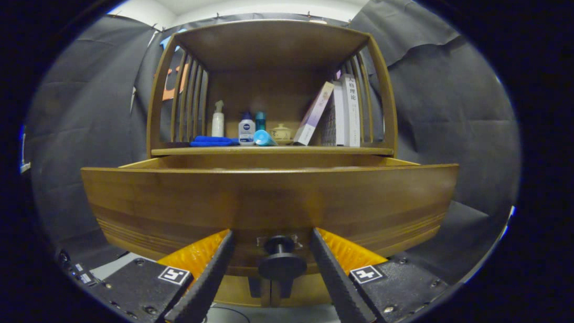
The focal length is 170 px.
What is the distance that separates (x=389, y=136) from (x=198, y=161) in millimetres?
433

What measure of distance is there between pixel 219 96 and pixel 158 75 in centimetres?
34.7

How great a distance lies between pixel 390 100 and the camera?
311mm

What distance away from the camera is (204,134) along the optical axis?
583mm

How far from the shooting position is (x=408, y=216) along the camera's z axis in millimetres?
167

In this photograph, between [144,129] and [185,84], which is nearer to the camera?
[185,84]

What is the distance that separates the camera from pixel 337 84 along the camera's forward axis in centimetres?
48.2

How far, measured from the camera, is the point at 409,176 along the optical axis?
152 mm

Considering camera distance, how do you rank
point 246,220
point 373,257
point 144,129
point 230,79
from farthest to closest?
1. point 144,129
2. point 230,79
3. point 246,220
4. point 373,257

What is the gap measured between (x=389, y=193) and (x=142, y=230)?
0.949ft

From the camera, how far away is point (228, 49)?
1.309 feet

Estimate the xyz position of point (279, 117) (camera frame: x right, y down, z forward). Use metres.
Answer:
(-0.025, -0.195, 0.631)

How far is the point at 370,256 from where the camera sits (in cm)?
8.6

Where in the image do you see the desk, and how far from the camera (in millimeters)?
(268, 150), 297 millimeters

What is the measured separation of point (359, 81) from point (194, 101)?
0.56m

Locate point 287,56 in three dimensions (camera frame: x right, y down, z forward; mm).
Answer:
(12, -423, 482)

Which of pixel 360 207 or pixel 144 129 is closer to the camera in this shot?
pixel 360 207

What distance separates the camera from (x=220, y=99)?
1.943 feet
